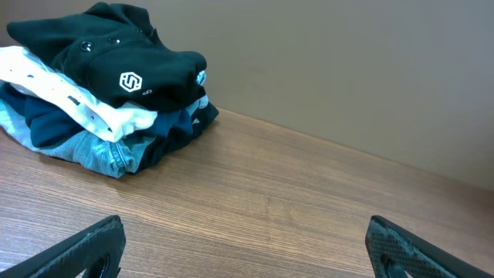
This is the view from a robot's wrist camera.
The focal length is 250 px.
From the point of view of a person staring straight into this camera, is the black garment located at [100, 45] toward their left or right? Return JSON. -> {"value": "right"}
Is it true that the part of the black garment located at [100, 45] is anywhere but the right half of the image? Return JSON. -> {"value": "yes"}
